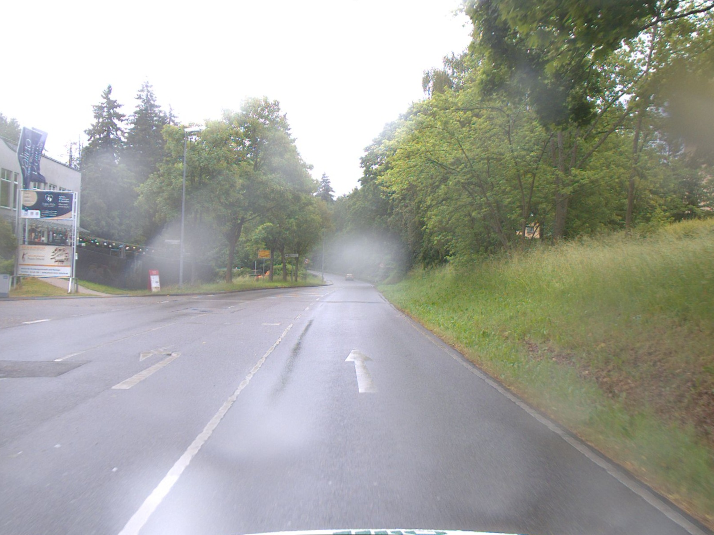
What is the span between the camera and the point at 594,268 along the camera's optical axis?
57.7 ft

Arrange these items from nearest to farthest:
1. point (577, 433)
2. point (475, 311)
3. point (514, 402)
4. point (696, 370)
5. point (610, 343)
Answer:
point (577, 433) → point (514, 402) → point (696, 370) → point (610, 343) → point (475, 311)

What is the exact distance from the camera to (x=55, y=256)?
3624cm

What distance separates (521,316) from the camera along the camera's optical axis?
18368mm

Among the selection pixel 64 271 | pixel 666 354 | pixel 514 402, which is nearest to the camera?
pixel 514 402

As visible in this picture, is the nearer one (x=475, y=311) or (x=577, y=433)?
(x=577, y=433)

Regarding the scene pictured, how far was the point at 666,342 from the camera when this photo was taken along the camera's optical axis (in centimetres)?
1180

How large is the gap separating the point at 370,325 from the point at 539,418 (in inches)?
447

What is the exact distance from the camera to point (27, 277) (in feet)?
118

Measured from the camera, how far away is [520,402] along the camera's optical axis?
8244 mm

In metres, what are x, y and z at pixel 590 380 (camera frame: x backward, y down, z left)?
(-10.09, 1.50, -3.26)

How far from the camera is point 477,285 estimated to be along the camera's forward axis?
99.5ft

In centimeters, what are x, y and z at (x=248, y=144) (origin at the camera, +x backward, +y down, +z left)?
(-5158, -841, 778)

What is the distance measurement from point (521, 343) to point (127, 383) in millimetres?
8136

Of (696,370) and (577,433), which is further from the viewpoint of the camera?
(696,370)

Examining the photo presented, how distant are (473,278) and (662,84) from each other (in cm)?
1730

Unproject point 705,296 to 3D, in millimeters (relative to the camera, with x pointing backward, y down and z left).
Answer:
(-12821, 488, -6182)

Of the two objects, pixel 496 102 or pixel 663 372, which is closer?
pixel 663 372

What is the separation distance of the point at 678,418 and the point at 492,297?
1605cm

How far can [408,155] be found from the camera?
28464mm

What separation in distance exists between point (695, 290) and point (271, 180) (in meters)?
40.6

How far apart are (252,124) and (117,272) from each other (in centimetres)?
1434

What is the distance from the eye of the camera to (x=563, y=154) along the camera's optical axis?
106 ft
